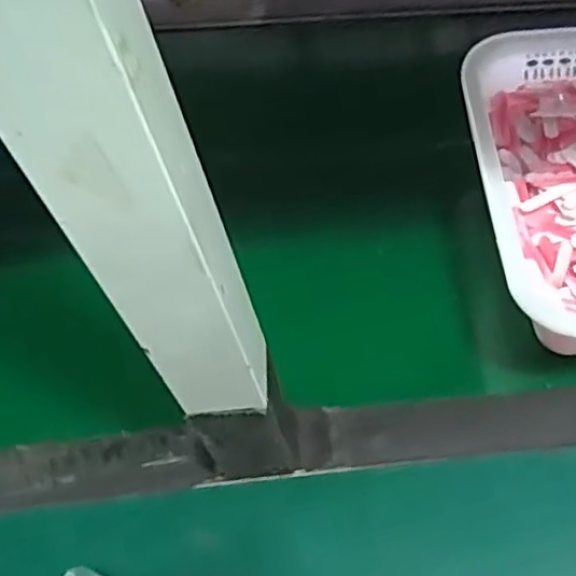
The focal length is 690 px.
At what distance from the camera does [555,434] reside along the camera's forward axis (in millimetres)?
428

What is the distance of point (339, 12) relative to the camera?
71.8 cm

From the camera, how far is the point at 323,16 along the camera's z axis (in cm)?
72.0

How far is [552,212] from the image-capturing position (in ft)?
1.50

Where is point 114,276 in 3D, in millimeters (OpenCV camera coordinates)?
(-59, -2, 278)

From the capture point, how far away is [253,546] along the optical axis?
16.85 inches

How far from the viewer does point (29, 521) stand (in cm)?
45.4

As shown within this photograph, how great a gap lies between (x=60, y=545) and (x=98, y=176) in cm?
28.9

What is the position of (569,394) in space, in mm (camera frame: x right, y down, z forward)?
(186, 70, 427)

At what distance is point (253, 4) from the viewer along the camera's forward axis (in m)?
0.72

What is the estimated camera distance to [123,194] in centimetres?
24.3

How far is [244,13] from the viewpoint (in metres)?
0.72

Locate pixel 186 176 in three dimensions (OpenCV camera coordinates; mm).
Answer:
(-31, -36, 264)
